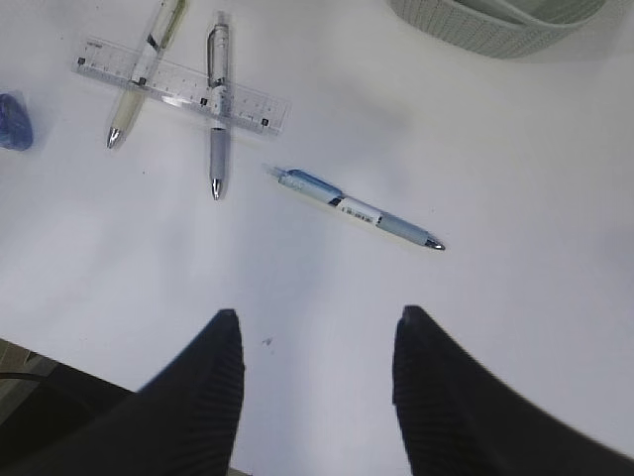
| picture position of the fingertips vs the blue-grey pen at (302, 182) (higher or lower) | Lower. |
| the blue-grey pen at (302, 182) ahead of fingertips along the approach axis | 25.3 cm. |
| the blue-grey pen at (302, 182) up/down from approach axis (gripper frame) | 5.6 cm down. |
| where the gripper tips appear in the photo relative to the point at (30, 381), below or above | Above. |
